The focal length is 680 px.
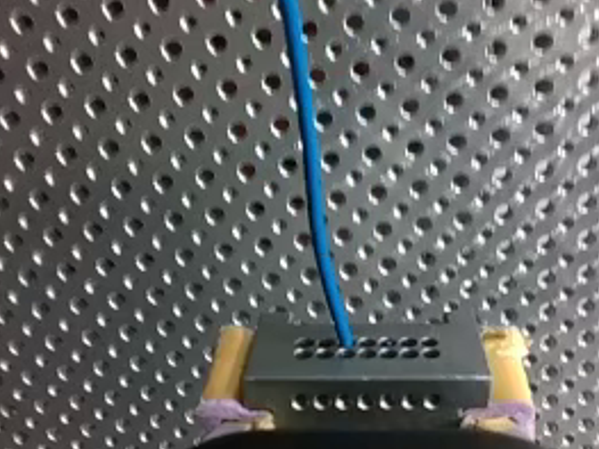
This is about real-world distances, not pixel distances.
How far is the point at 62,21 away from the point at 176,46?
4.7 centimetres

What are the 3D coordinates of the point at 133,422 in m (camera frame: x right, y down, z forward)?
(-0.093, 0.112, 0.392)

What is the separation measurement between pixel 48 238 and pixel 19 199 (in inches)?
0.91

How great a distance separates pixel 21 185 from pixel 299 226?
0.131 m

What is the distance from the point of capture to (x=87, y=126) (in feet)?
1.063

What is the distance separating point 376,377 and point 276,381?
17mm

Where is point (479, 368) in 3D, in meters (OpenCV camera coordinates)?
(0.030, 0.024, 0.112)

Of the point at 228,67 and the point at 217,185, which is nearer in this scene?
the point at 228,67

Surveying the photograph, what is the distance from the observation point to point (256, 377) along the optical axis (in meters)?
0.115

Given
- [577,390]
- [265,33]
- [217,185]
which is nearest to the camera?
[265,33]

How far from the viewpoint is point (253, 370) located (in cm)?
11.7

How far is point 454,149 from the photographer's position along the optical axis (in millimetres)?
318

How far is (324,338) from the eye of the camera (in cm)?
12.3

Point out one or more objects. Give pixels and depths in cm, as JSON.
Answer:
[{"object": "small grey metal connector", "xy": [365, 365], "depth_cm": 11.5}]

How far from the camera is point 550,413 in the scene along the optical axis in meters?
0.375

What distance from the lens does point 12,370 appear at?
38.2 centimetres

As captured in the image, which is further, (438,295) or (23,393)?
(23,393)

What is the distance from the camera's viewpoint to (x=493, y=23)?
29.4cm
